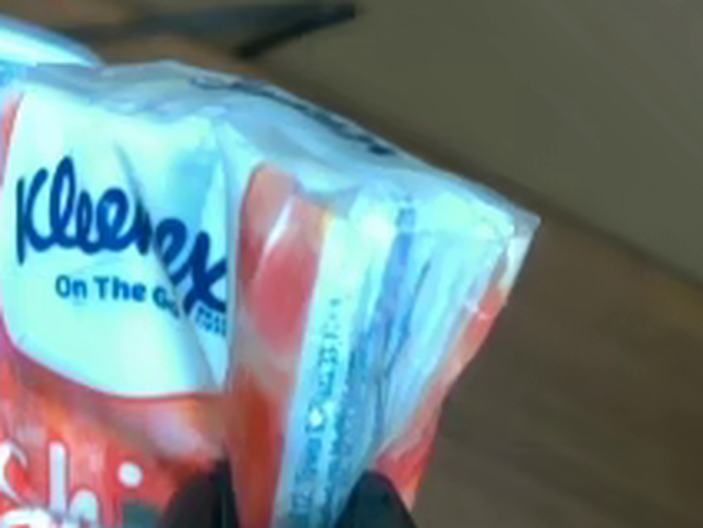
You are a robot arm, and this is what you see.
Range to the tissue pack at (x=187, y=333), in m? 0.100
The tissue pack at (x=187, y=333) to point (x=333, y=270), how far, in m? 0.021
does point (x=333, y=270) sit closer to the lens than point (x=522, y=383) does yep
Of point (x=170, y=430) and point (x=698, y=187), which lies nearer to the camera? point (x=170, y=430)
